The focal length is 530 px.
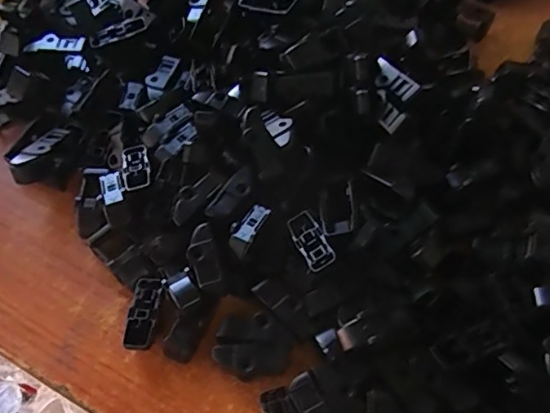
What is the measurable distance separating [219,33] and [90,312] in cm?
23.9

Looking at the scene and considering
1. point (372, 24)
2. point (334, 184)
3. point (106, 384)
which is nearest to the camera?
point (106, 384)

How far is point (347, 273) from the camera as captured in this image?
13.52 inches

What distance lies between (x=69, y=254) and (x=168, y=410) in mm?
133

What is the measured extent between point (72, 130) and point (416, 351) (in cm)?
29.7

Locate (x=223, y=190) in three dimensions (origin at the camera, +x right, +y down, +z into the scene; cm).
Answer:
(-3.4, -1.1, 35.8)

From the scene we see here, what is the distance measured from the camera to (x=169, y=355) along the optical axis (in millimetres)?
333

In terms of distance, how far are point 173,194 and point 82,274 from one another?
0.09 m

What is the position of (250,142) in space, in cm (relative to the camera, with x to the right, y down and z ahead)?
(-1.7, -4.3, 36.2)

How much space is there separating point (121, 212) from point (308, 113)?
0.15 m

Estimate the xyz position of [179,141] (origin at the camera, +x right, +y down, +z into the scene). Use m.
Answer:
(-0.069, -0.047, 0.384)

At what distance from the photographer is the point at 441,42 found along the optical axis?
45.8 cm

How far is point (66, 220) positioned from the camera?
0.39m

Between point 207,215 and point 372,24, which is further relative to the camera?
point 372,24

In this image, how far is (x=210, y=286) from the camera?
329 mm

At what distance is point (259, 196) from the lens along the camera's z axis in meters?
0.36

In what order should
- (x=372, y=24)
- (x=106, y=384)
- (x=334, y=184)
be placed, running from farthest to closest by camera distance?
(x=372, y=24) > (x=334, y=184) > (x=106, y=384)

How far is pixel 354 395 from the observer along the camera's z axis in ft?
1.01

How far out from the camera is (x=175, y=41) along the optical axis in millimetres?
445

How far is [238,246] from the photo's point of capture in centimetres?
34.8

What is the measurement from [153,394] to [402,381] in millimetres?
150

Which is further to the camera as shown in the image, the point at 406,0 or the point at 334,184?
the point at 406,0

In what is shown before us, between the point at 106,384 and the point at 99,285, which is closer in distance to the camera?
the point at 106,384
